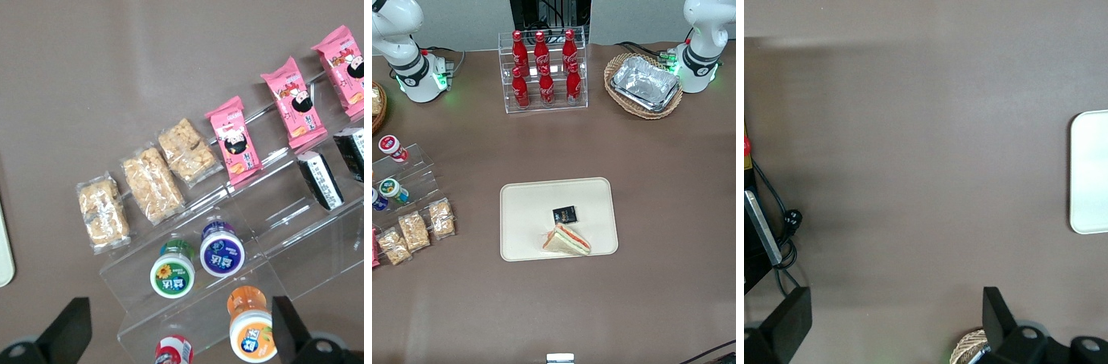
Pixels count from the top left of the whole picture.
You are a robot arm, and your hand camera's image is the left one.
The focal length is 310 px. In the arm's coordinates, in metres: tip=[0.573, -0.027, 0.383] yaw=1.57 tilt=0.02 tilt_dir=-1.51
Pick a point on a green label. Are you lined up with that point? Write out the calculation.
Green label: at (174, 274)
Going straight down, the gripper lands at: (204, 195)
Offset right in the image ≈ -0.034 m
Offset up in the image ≈ -0.076 m
Image right, in the arm's axes = (cos(yaw), sin(yaw)) = (cos(1.57), sin(1.57)) = (0.001, 1.000)
Image up, in the arm's axes = (-sin(yaw), cos(yaw)) = (-1.000, 0.001)
Move = offset right × image right + offset up × image up = -0.034 × (0.001, 1.000) + (-0.076) × (-1.000, 0.001) = (0.076, -0.034) m
New position = tip + move = (0.573, -0.027) + (0.076, -0.034) = (0.649, -0.061) m
Distance to move = √(0.076² + (-0.034)²) = 0.083 m
Lined up (within 0.02 m)? 0.083 ≥ 0.02, so no
